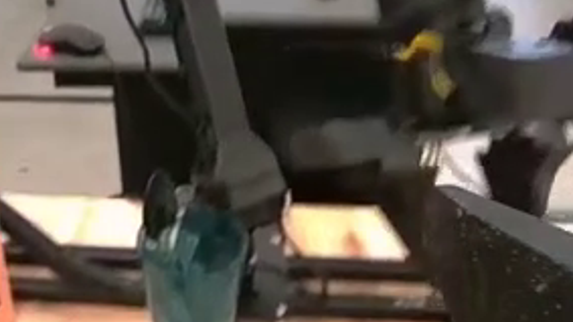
[INFO] the surface at 497,112 → the surface at 27,205 length (centimeters): 62.0
[INFO] depth difference (the surface at 225,250 farther than the surface at 403,142) (centimeters): 20.4
[INFO] the surface at 225,250–the surface at 75,110 distance (centimeters): 236.6
[INFO] more remote of the surface at 27,205 and the surface at 497,112: surface at 27,205
